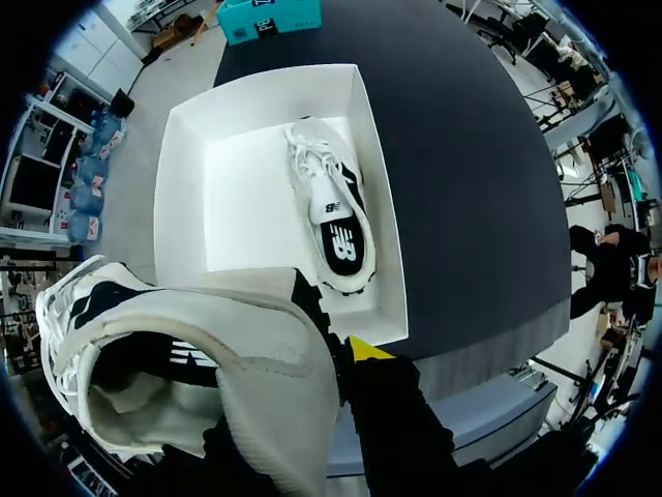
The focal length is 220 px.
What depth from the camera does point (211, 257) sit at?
361 mm

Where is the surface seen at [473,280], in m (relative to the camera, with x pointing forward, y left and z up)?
(0.358, -0.280, -0.051)

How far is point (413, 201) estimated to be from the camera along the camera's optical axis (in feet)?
1.193

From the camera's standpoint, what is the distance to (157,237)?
227mm

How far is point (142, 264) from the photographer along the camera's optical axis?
387mm

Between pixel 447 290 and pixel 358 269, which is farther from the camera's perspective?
pixel 447 290

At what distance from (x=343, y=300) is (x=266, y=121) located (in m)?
0.359

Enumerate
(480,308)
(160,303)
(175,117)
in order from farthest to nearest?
(480,308) > (175,117) > (160,303)

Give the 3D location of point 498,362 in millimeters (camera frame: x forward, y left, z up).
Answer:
(350, -396, -255)

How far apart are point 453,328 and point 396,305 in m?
0.208

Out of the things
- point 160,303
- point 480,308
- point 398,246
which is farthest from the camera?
point 480,308

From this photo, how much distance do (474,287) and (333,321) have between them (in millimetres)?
281

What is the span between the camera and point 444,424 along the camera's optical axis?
0.352 metres

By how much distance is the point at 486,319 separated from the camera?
0.354 meters

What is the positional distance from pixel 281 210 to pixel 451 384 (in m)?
0.490

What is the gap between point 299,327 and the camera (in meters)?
0.080

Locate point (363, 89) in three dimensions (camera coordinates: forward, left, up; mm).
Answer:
(226, -45, 216)

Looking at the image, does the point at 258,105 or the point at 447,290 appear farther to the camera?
the point at 447,290

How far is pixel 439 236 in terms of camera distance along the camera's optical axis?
361 millimetres

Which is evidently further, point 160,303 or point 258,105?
point 258,105

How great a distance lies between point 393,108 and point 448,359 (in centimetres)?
52.7

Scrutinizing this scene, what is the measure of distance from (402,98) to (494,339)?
566 mm

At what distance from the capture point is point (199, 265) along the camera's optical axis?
33.5 cm
